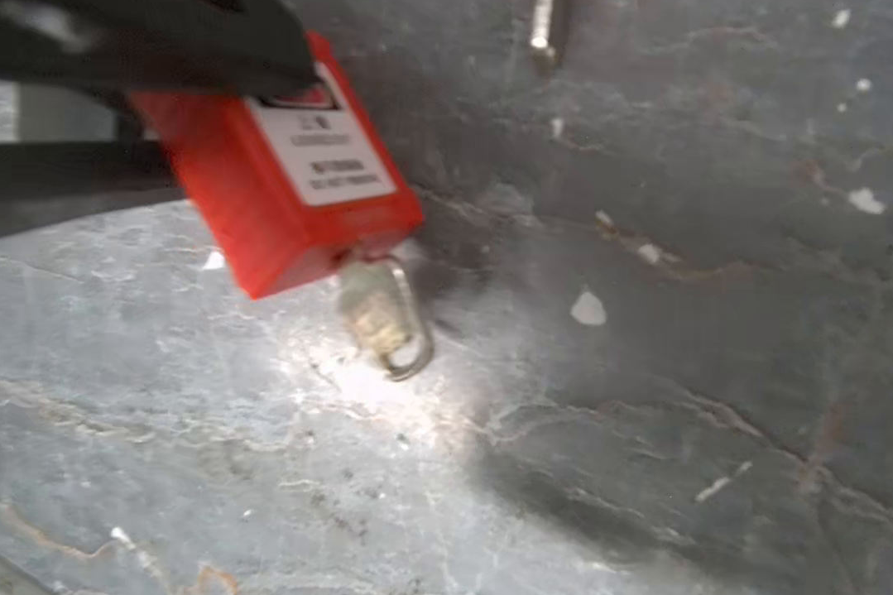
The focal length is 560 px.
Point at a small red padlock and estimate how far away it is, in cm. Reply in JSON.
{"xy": [302, 197], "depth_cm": 9.8}
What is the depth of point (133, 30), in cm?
7.4
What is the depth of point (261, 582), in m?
0.161
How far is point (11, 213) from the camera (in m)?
0.086
